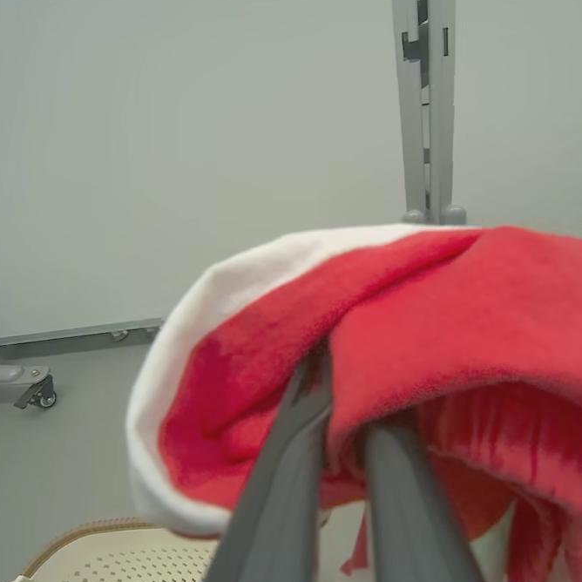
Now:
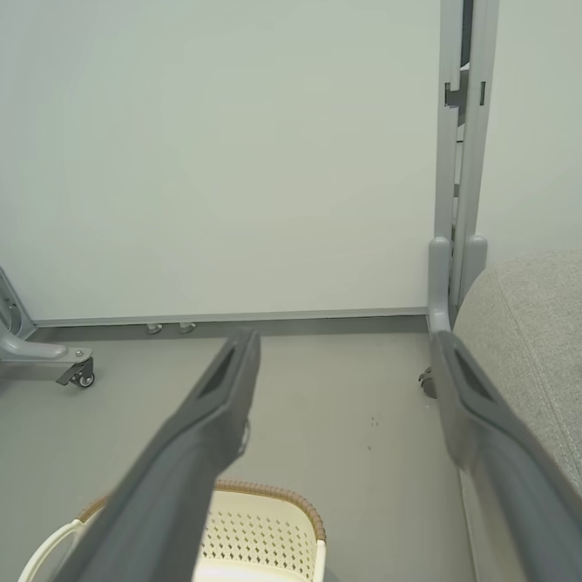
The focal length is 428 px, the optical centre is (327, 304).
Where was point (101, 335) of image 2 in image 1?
[65, 348]
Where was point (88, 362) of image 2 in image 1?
[46, 380]
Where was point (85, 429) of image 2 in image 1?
[49, 454]
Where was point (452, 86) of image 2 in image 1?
[410, 36]
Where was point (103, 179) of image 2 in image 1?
[34, 180]
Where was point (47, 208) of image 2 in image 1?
out of view
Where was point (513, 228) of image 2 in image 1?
[493, 194]
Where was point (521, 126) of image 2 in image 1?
[493, 77]
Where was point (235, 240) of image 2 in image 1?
[190, 233]
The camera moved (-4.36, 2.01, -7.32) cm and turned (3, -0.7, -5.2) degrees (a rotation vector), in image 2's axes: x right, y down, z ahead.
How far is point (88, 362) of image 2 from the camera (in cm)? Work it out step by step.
Same point in image 1: (46, 380)
Lens distortion: small
With the camera's turn undone = (46, 380) rotated by (-3, 0.7, 5.2) degrees = (44, 377)
Shift in x = 44 - 88 = -44 px
Pixels from centre = 44 - 327 = -283 px
Depth = (focal length * move right - pixels from centre * move ahead) / shift = (428 * (-4.36) - (-283) * (-7.32)) / (-44) = (-1866.08 - 2071.56) / (-44) = -3937.64 / (-44) = 89.5 cm
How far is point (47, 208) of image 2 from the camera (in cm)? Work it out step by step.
Same point in image 1: out of view, so can't triangulate
Depth: about 85.0 cm
